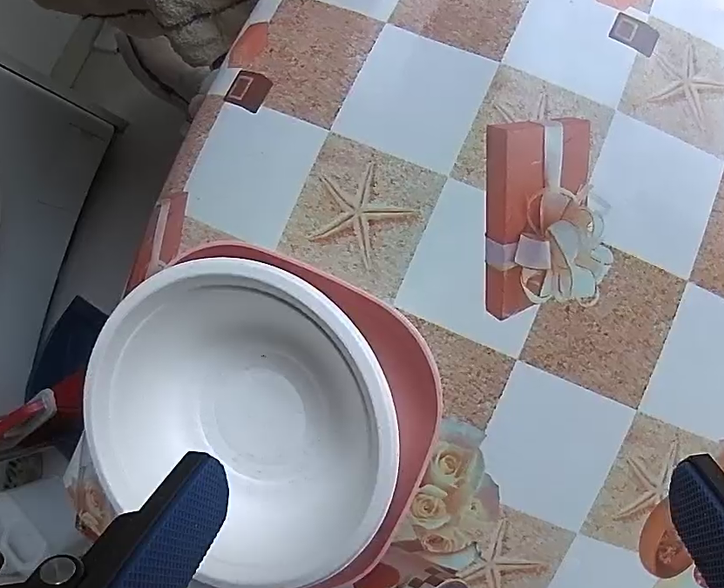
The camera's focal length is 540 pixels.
**Estimate the camera's range to the spot at pixel (67, 427). I need it in millimeters.**
709

**Quick one: depth of the spot at pixel (536, 419) (millimeters)?**
220

**What depth would a depth sensor at the camera report for the spot at pixel (324, 21) (millimeters)?**
244

**Would you say the spot at pixel (467, 297) sits under 160 mm away from the camera?**
Nope.

**Nearer to camera: the spot at pixel (668, 162), or the spot at pixel (76, 97)?**
spot at pixel (668, 162)

